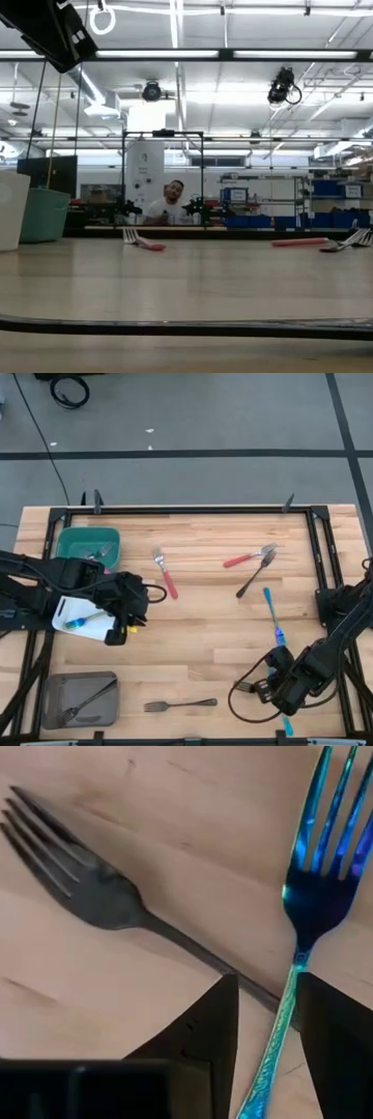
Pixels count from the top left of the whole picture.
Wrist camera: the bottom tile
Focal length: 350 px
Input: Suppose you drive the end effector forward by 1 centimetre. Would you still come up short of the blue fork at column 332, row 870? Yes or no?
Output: Yes
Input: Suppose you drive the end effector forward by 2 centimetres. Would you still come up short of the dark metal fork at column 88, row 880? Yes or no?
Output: Yes
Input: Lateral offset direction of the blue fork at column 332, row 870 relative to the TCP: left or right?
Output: Hmm, right.
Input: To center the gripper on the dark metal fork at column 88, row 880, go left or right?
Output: My answer: left.
